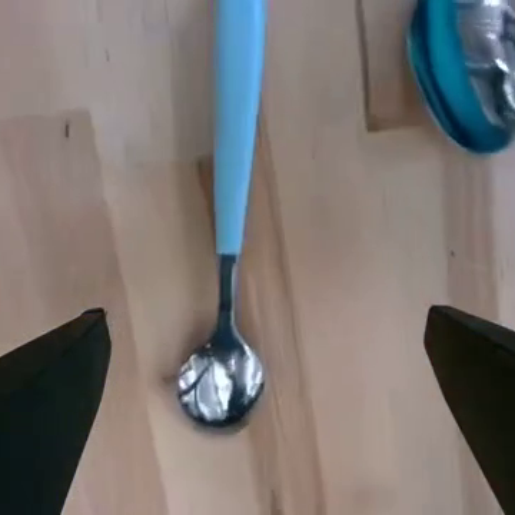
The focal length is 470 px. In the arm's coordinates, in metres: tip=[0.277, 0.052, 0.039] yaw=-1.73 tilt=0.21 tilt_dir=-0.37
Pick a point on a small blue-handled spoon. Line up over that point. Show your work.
Small blue-handled spoon: at (228, 231)
Spot straight below the gripper: (260, 286)
Offset right in the picture ~ -0.011 m
Offset up in the picture ~ 0.019 m
Picture right, in the arm's axes = (cos(yaw), sin(yaw)) = (cos(-1.73), sin(-1.73)) = (-0.159, -0.987)
Picture up, in the arm's axes = (-sin(yaw), cos(yaw)) = (0.987, -0.159)
Move = offset right * picture right + offset up * picture up = -0.011 * (-0.159, -0.987) + 0.019 * (0.987, -0.159) = (0.021, 0.008) m
Target = tip + move = (0.277, 0.052) + (0.021, 0.008) = (0.298, 0.060) m
Length of the move = sqrt(0.021**2 + 0.008**2) = 0.022 m
Lined up already (within 0.02 m)? 0.022 >= 0.02, so no
